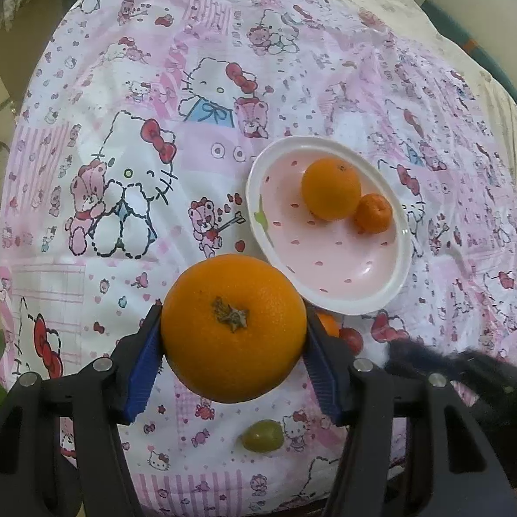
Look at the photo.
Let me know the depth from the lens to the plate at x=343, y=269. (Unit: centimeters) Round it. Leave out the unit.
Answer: 26
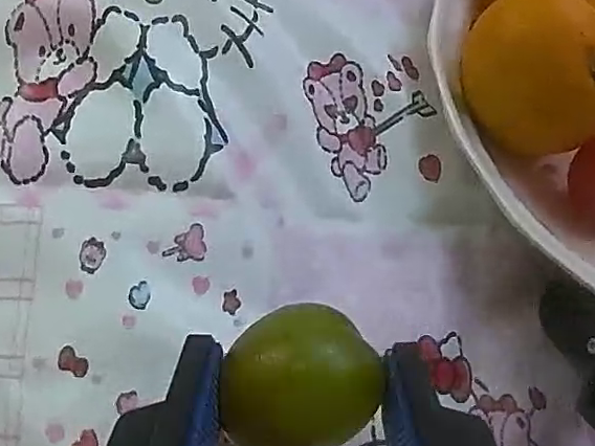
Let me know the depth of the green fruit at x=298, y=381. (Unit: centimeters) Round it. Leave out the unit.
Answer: 11
